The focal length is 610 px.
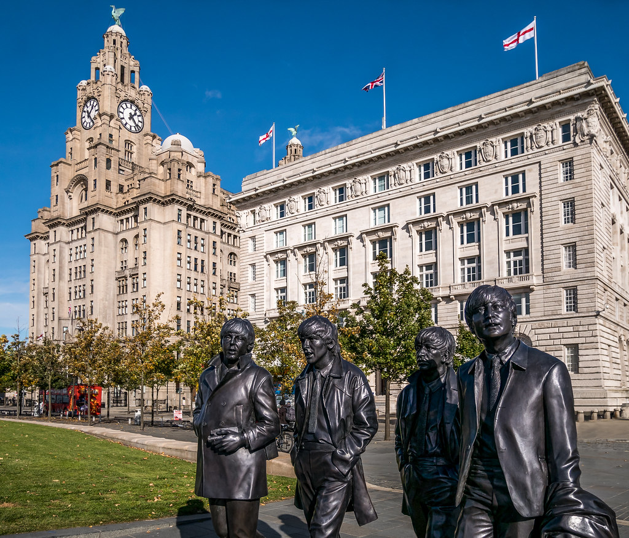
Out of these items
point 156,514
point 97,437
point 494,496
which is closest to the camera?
point 494,496

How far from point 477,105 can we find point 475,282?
14372 millimetres

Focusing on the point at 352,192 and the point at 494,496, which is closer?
the point at 494,496

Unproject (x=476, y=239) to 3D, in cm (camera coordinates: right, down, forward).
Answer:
(1260, -229, 4731)

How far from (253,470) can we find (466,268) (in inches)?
1732

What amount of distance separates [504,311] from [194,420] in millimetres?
3670

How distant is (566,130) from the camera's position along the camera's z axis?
4331 centimetres

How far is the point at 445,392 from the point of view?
5910mm

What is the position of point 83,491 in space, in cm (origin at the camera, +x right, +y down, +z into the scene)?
(-420, 405, 1107)

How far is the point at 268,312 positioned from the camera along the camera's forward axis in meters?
59.9

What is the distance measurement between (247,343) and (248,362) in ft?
0.64

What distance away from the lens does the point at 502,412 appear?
367 cm

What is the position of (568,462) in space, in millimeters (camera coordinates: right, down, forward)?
(1431, 1090, 3436)

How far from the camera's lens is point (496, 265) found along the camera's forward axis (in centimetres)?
4559

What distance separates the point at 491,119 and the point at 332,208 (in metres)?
16.8

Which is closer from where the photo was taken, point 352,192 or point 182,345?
point 182,345

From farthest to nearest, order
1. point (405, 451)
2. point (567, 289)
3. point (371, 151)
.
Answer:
1. point (371, 151)
2. point (567, 289)
3. point (405, 451)

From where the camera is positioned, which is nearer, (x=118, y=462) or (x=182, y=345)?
(x=118, y=462)

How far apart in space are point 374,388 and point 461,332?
1247cm

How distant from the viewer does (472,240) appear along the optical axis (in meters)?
47.7

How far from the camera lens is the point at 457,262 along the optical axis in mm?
48188

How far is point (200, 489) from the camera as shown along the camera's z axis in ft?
19.2

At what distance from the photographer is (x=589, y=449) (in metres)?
24.4
